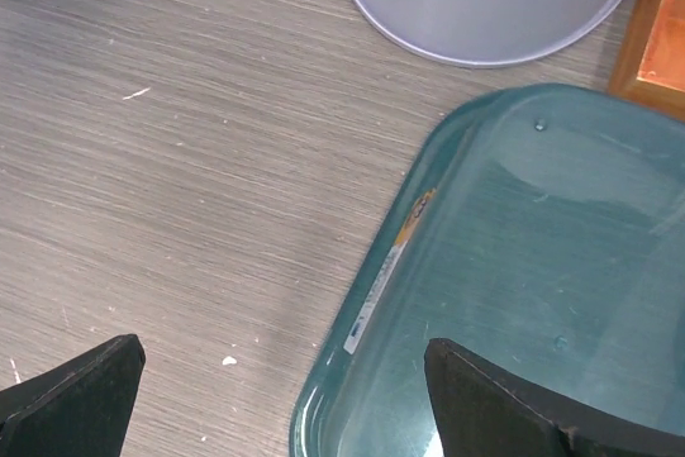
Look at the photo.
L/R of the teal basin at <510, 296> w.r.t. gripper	Right.
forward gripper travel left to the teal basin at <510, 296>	10 cm.
